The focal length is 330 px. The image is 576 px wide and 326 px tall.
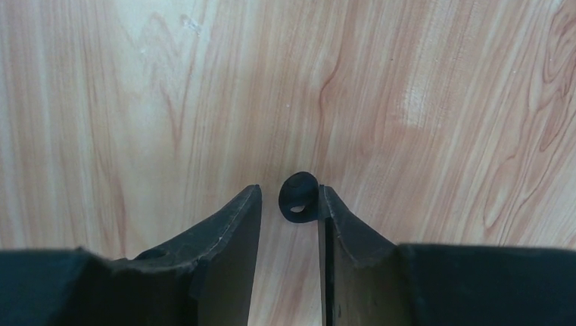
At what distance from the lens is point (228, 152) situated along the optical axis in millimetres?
150

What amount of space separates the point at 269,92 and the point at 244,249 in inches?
2.70

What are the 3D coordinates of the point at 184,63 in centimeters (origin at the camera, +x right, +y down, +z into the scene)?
(-4.3, -4.1, 13.5)

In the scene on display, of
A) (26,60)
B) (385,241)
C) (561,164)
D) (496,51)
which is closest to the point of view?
(385,241)

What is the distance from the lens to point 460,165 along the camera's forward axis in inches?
6.65

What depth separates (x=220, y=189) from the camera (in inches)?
6.14

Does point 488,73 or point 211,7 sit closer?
point 211,7

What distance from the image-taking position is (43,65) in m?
0.13

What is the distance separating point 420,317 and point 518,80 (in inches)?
6.82

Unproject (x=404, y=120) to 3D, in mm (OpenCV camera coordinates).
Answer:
(57, -21, 156)

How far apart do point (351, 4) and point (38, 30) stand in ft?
0.41

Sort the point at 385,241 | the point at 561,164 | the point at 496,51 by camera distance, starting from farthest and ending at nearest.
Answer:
the point at 561,164 → the point at 496,51 → the point at 385,241

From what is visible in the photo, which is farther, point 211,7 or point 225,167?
point 225,167

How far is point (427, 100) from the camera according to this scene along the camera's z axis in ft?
0.51

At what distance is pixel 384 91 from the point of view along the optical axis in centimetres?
15.0

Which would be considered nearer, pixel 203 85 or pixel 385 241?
pixel 385 241

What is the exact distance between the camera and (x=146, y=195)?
0.499ft

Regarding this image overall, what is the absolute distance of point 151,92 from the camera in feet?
0.45

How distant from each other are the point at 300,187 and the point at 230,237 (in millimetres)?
70

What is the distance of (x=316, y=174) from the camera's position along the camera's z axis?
0.524ft

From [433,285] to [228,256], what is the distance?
67 millimetres

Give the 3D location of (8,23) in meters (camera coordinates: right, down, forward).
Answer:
(-0.104, -0.052, 0.123)
